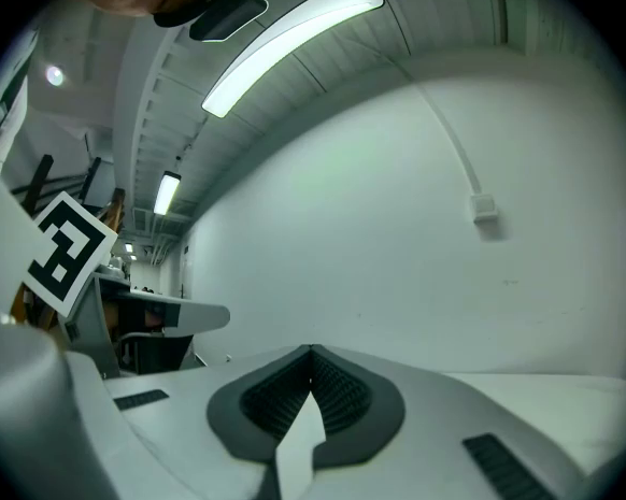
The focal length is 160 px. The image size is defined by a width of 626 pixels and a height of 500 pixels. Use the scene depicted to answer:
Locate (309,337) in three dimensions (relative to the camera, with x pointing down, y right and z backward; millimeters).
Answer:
(439, -18, -756)

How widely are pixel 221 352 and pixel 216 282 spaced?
27.90 inches

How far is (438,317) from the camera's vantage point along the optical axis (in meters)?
0.462

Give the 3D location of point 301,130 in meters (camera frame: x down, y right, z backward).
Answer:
(-0.911, -0.082, -1.104)

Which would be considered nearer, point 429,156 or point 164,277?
point 429,156

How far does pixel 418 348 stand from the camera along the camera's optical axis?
18.62 inches

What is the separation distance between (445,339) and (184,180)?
297.4cm

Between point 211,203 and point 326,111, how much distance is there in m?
1.826

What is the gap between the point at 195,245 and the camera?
2.185m

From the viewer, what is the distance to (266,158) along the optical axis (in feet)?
4.323

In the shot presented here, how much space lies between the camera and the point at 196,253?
208.6 centimetres

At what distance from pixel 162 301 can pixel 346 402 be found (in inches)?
4.96

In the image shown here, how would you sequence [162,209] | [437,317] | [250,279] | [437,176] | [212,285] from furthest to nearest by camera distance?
[162,209], [212,285], [250,279], [437,176], [437,317]

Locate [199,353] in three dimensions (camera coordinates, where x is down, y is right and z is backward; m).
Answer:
(1.369, -1.537, -1.679)

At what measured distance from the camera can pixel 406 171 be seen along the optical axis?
622 mm

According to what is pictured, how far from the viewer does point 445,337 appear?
43.0 centimetres

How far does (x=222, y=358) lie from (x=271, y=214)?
145.0 cm

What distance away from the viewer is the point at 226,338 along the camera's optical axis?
1.254 metres

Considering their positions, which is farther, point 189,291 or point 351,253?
point 189,291

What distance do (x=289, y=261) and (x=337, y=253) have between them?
300 mm

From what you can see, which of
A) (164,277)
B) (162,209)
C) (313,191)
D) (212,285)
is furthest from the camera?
(164,277)

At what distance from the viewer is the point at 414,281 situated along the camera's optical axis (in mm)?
538

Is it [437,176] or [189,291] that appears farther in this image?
[189,291]
